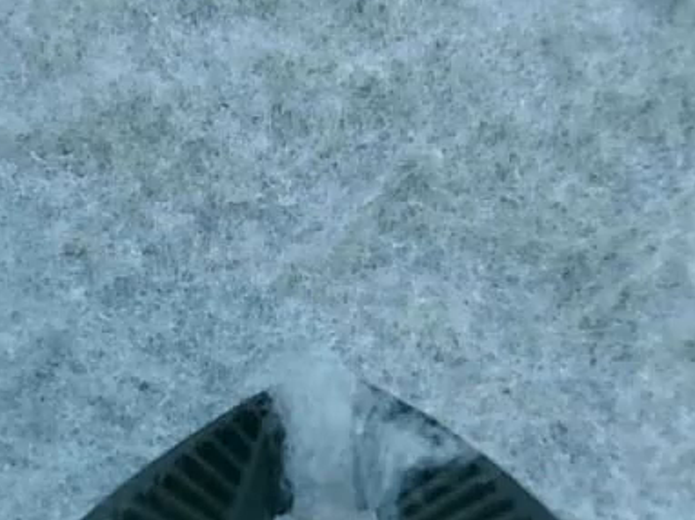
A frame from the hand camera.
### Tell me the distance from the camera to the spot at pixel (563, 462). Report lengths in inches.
5 inches.

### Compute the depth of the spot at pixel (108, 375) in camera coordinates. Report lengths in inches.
5 inches.

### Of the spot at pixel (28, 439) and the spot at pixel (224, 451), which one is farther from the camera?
The spot at pixel (28, 439).

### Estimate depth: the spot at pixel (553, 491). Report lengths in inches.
5 inches.

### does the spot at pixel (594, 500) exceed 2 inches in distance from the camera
Yes.

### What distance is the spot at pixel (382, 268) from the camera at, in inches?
5 inches.

